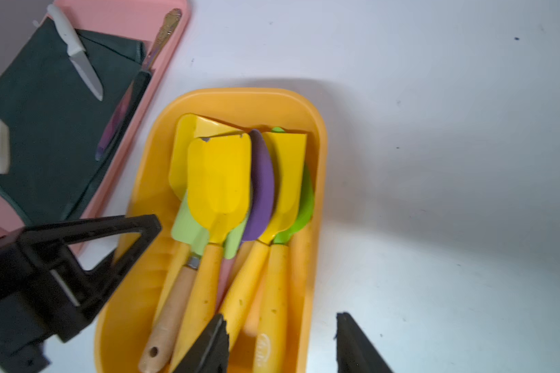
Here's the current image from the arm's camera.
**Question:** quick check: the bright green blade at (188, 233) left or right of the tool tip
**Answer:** left

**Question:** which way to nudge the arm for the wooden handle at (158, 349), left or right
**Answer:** It's left for the wooden handle at (158, 349).

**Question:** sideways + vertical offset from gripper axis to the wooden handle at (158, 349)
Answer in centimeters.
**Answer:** The gripper should go 9.8 centimeters left and 10.3 centimeters down.

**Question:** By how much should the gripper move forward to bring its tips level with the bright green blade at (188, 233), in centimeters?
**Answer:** 11.4 centimeters along the approach axis.

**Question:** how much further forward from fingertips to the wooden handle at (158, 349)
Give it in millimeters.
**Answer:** Around 52 millimeters forward.

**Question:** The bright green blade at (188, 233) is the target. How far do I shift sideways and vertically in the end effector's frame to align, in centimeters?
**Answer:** Shift 8.5 centimeters left and 3.9 centimeters down.

